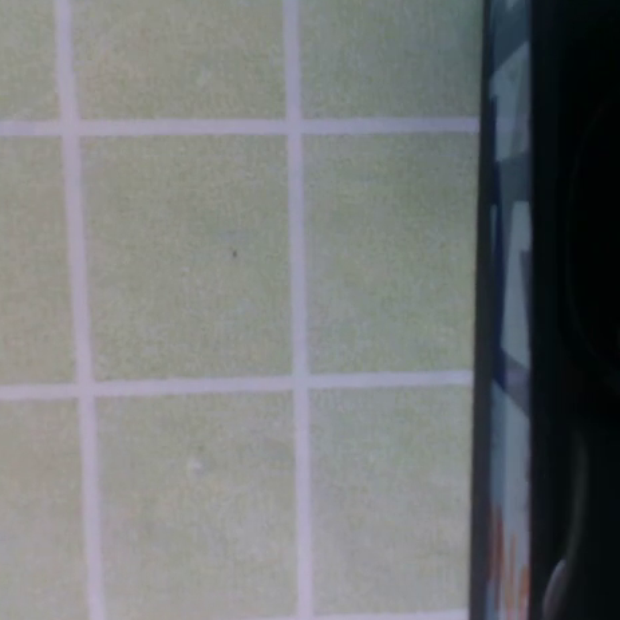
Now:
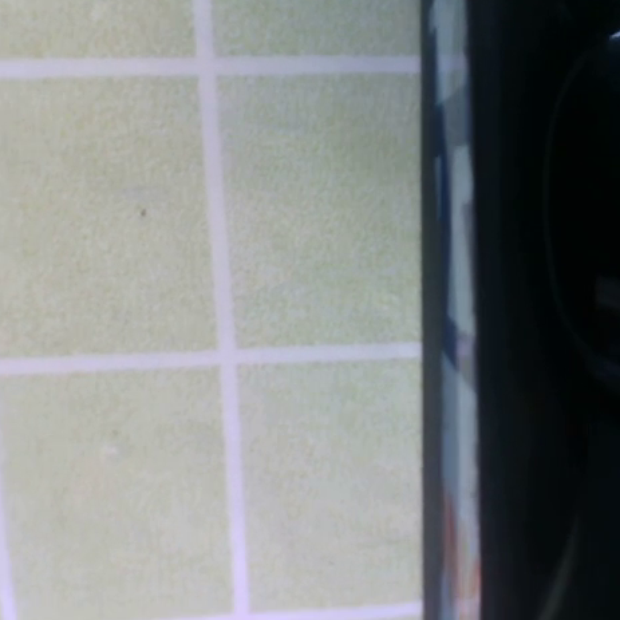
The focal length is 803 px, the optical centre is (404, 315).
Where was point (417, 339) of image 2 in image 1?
[469, 367]
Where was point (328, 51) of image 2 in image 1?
[399, 116]
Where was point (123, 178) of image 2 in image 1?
[218, 223]
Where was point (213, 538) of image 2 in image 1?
[283, 547]
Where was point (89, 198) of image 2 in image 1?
[187, 240]
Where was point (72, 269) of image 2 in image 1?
[170, 302]
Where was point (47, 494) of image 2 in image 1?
[137, 503]
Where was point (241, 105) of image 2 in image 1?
[322, 161]
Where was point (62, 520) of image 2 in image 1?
[149, 527]
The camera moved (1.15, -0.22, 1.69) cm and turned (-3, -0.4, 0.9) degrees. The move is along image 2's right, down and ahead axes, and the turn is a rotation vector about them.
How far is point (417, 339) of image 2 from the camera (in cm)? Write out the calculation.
In image 1: (469, 367)
Lens distortion: small
With the camera's turn undone = (469, 367) rotated by (3, 0.4, -0.9) degrees = (475, 324)
Disparity in x = 475 − 417 = 58 px
Pixels from centre = 475 − 404 = 71 px
Depth = (focal length × move right − pixels from centre × move ahead) ÷ disparity = (803 × 1.15 − 71 × 1.69) ÷ 58 = (923.45 − 119.99) ÷ 58 = 803.46 ÷ 58 = 13.9 cm
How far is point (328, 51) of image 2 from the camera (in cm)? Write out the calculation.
In image 1: (399, 116)
Lens distortion: small
With the camera's turn undone = (399, 116) rotated by (3, 0.4, -0.9) degrees = (401, 71)
Disparity in x = 401 − 328 = 73 px
Pixels from centre = 401 − 404 = -3 px
Depth = (focal length × move right − pixels from centre × move ahead) ÷ disparity = (803 × 1.15 − (-3) × 1.69) ÷ 73 = (923.45 − (-5.07)) ÷ 73 = 928.52 ÷ 73 = 12.7 cm
